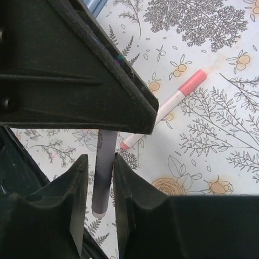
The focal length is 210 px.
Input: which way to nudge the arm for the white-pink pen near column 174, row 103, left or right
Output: right
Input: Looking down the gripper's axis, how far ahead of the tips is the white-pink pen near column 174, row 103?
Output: 9.7 centimeters
